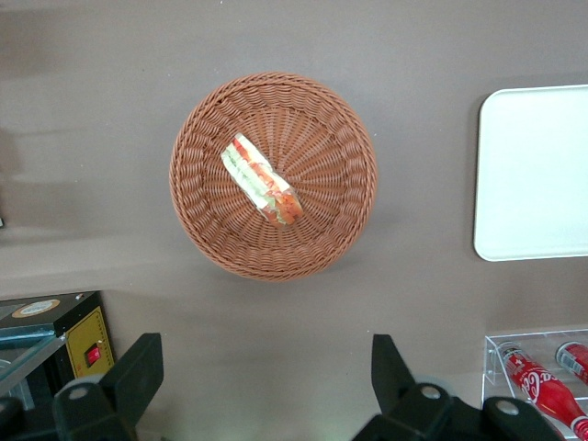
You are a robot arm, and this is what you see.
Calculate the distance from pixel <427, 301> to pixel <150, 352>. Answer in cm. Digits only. 54.7
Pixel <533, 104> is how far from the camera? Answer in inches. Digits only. 21.0
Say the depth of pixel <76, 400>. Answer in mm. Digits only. 101
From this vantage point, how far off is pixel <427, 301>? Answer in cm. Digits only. 60.1
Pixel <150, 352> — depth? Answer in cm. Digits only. 13.6
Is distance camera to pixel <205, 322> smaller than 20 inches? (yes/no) No.
